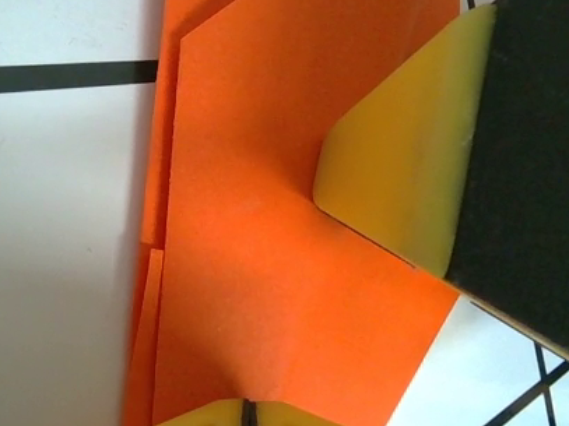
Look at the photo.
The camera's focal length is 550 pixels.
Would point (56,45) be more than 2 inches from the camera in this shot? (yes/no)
Yes
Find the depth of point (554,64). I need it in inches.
About 2.6 inches
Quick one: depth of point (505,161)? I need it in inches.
About 2.7 inches
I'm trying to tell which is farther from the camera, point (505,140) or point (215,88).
Point (215,88)
